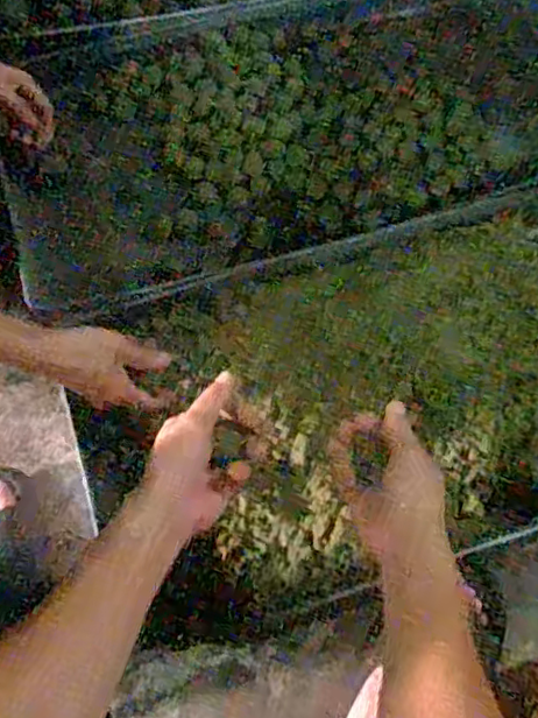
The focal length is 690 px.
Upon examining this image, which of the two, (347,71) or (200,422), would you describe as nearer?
(200,422)

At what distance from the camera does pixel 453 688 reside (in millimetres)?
444

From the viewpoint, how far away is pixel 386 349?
81.9 cm

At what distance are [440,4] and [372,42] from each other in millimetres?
121

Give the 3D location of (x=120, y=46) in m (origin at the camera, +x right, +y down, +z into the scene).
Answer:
(-0.206, -0.435, 0.913)

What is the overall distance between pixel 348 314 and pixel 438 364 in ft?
0.390

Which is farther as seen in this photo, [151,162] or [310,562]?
[151,162]

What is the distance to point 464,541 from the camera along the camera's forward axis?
0.766 metres

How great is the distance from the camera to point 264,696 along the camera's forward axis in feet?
2.437

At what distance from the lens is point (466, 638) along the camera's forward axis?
467mm

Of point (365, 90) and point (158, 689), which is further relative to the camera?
point (365, 90)

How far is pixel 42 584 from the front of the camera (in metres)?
0.449

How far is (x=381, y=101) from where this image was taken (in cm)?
94.2

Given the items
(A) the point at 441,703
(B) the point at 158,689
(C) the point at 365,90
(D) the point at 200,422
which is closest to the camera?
(A) the point at 441,703

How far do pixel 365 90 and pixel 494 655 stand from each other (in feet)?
2.322

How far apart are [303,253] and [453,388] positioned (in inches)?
9.45

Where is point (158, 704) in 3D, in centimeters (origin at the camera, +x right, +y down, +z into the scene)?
(-11.4, 34.8, 73.1)

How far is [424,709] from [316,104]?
749 mm

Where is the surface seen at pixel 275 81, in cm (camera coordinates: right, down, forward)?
(0.8, -39.0, 93.8)

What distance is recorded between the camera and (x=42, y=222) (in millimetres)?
821

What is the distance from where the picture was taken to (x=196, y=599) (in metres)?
0.738

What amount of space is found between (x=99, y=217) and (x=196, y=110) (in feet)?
0.702

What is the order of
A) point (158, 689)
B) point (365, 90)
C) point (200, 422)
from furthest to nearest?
point (365, 90) → point (158, 689) → point (200, 422)
